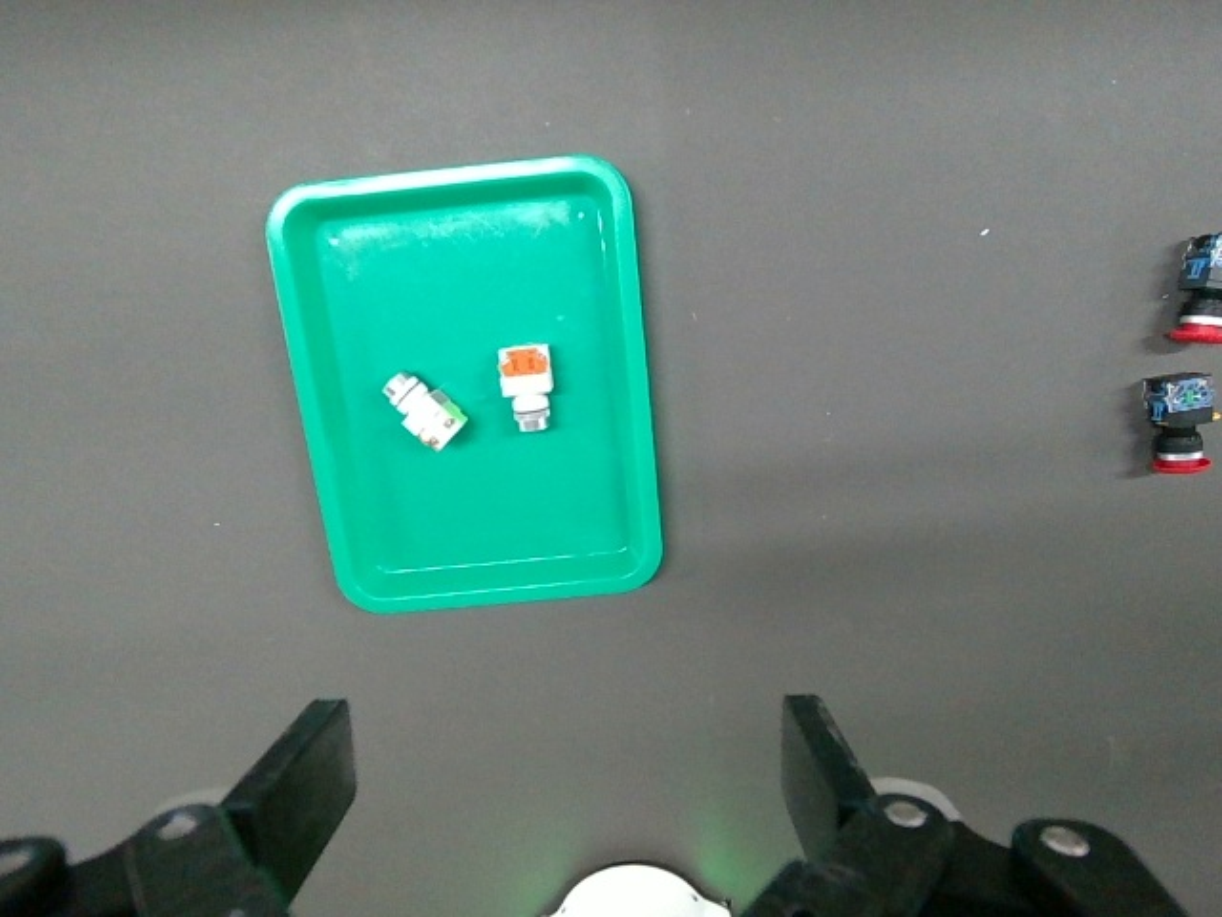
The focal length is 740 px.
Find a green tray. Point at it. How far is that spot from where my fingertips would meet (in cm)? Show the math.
Where the fingertips would meet: at (570, 746), depth ≈ 16.4 cm
Green tray: at (417, 272), depth ≈ 56.1 cm
Ahead = object depth - fingertip depth = 56.1 - 16.4 = 39.7 cm
Right of the fingertips ≈ -14.1 cm
Down from the fingertips ≈ -21.0 cm
Straight-line distance = √(ahead² + right² + down²) = √(39.7² + (-14.1)² + (-21.0)²) = 47.1 cm
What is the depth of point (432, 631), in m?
0.64
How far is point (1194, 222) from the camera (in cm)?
55.3
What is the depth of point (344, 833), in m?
0.69
